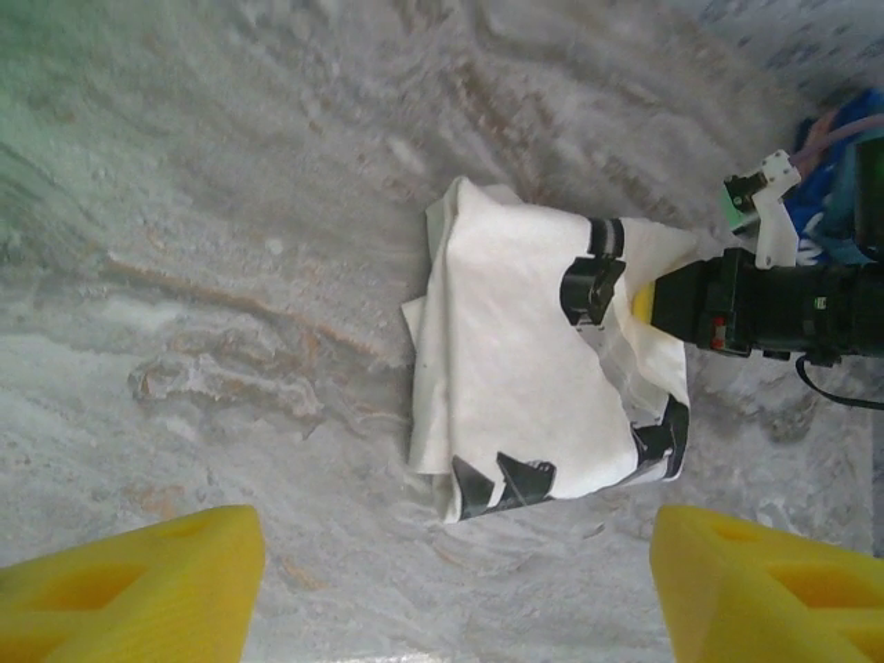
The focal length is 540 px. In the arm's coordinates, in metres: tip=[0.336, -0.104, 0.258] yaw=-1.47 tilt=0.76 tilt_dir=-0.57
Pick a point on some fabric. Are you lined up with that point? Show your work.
Fabric: pixel (550, 397)
Spot straight below the gripper: (237, 443)
Gap right in the image ≈ 0.201 m
Gap up in the image ≈ 0.025 m
Image right, in the arm's axes = (cos(yaw), sin(yaw)) = (cos(-1.47), sin(-1.47)) = (0.101, -0.995)
Image up, in the arm's axes = (-sin(yaw), cos(yaw)) = (0.995, 0.101)
Move = gap right * image right + gap up * image up = 0.201 * (0.101, -0.995) + 0.025 * (0.995, 0.101) = (0.045, -0.197) m
Goal = tip + move = (0.336, -0.104) + (0.045, -0.197) = (0.381, -0.301) m
Distance to move = sqrt(0.045^2 + (-0.197)^2) = 0.202 m
Lined up (within 0.02 m)? 0.202 >= 0.02, so no
